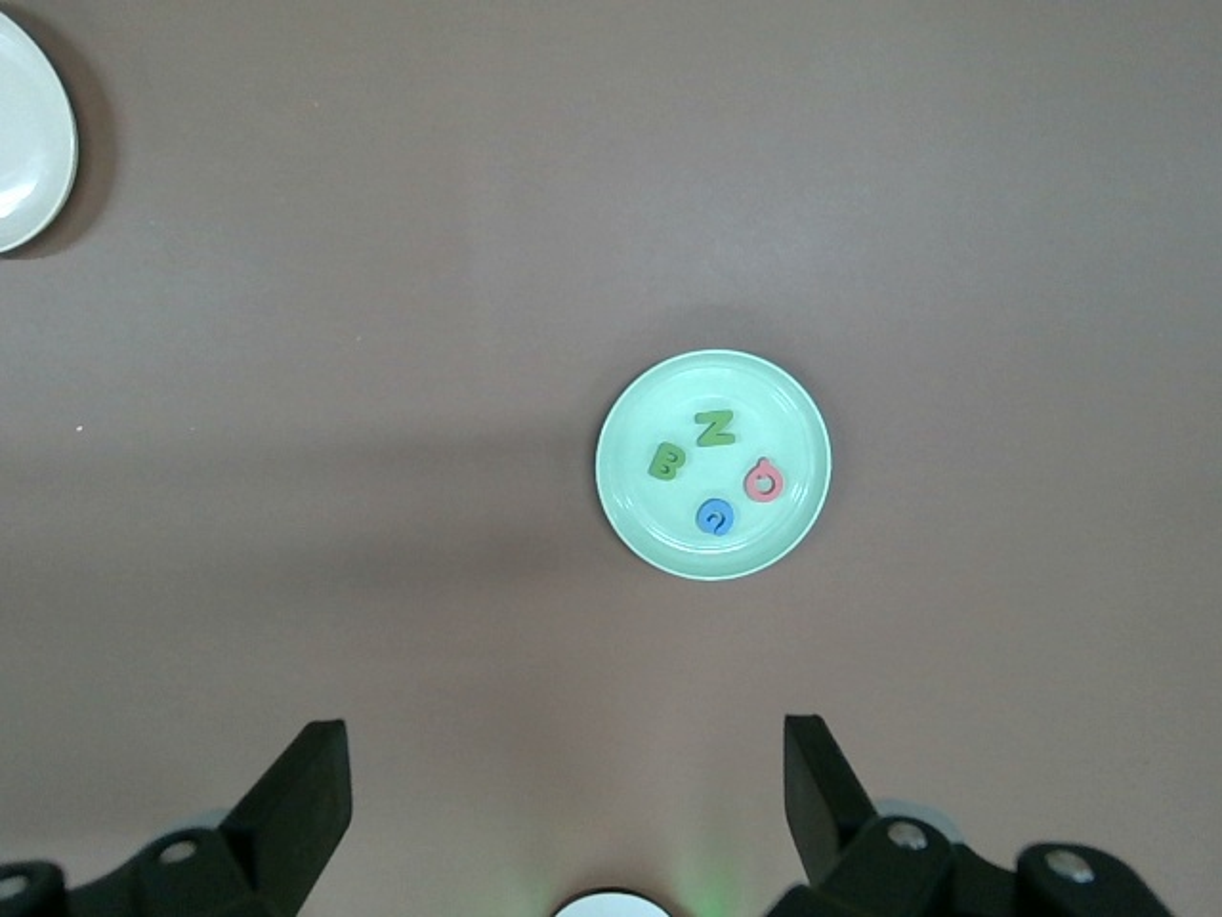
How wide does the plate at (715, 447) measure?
around 197 millimeters
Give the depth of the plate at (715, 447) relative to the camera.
around 641 millimeters
